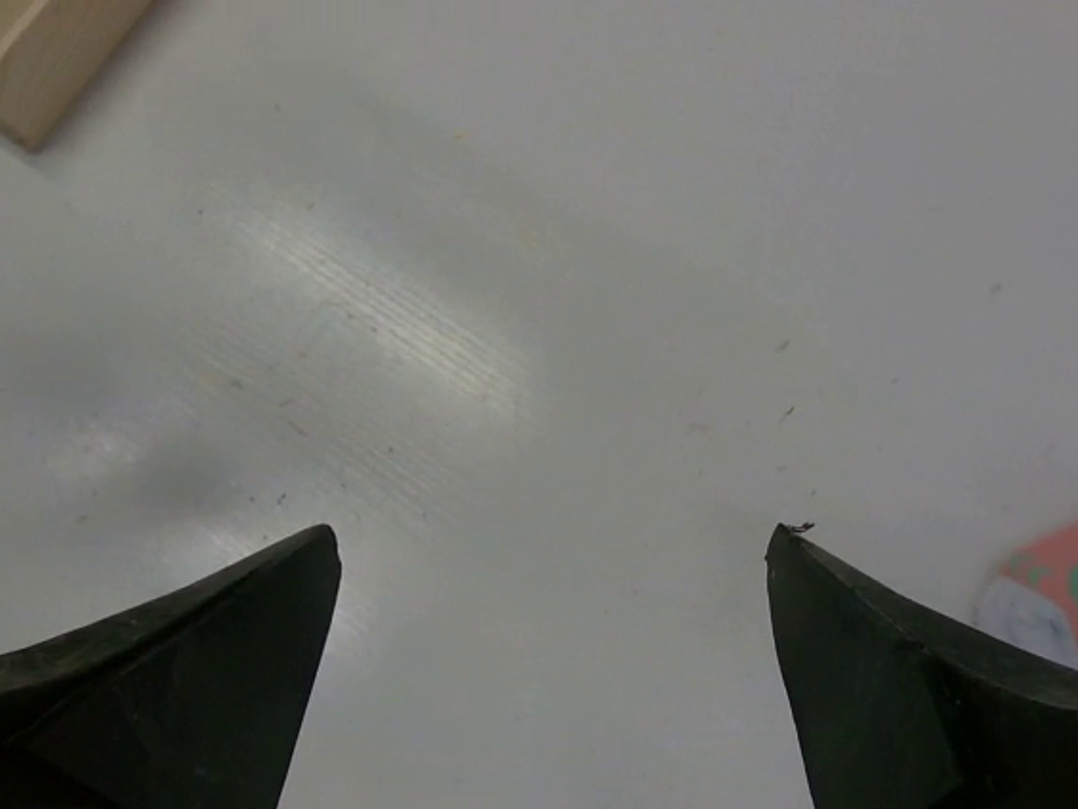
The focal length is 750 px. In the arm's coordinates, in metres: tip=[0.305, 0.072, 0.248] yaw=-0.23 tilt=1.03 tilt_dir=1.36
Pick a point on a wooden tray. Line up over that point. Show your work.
Wooden tray: at (23, 56)
Spot straight below the gripper: (589, 561)
Offset right in the image ~ -0.298 m
Offset up in the image ~ 0.262 m
Image right, in the arm's axes = (cos(yaw), sin(yaw)) = (cos(-0.23), sin(-0.23)) = (0.974, -0.228)
Image up, in the arm's axes = (-sin(yaw), cos(yaw)) = (0.228, 0.974)
Move = offset right * image right + offset up * image up = -0.298 * (0.974, -0.228) + 0.262 * (0.228, 0.974) = (-0.231, 0.323) m
New position = tip + move = (0.305, 0.072) + (-0.231, 0.323) = (0.074, 0.395) m
Length of the move = sqrt((-0.231)**2 + 0.323**2) = 0.397 m
Already lined up (within 0.02 m)? 0.397 >= 0.02, so no
